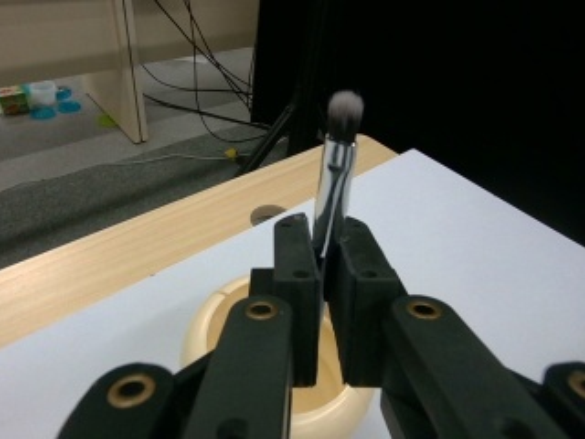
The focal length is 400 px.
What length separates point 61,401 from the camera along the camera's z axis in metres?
0.254

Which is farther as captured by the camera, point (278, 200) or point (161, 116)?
point (161, 116)

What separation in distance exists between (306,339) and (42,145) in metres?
1.798

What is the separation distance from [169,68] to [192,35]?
2.609 ft

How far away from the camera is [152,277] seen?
1.115ft

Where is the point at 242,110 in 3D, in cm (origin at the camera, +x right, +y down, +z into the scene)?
(-24.8, -53.5, 195.0)

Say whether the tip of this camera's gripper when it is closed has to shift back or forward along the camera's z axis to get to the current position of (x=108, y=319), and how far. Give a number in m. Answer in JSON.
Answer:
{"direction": "forward", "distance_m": 0.191}

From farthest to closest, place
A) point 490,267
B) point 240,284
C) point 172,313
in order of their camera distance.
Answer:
point 490,267 → point 172,313 → point 240,284

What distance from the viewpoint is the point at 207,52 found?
62.65 inches

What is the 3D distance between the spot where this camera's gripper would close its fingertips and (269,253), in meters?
0.270

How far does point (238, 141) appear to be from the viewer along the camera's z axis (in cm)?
174.1

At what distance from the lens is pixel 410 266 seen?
390 mm

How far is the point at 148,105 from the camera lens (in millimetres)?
1879

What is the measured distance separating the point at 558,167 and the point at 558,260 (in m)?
0.575

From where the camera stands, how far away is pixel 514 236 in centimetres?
44.2

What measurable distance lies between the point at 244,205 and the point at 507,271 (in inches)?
11.26

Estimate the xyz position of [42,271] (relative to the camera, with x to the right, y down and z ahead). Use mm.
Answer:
(-227, 47, 354)

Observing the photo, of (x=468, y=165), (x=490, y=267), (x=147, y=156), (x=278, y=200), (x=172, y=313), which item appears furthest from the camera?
(x=147, y=156)

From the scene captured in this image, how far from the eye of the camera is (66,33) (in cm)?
124.0

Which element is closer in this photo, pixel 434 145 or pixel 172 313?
pixel 172 313

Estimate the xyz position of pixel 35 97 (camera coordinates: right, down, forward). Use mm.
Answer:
(-1123, -532, 1701)

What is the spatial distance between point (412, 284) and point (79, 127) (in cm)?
171.6

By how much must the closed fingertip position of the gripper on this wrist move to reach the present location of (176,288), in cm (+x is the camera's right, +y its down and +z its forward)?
(-10.6, 5.1, 22.2)

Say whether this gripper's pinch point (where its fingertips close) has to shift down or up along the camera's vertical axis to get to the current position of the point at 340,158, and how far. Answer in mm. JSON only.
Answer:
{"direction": "up", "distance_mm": 21}

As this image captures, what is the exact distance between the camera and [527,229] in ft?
1.495

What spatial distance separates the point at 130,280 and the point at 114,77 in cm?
144.3

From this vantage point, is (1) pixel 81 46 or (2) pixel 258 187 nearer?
(2) pixel 258 187
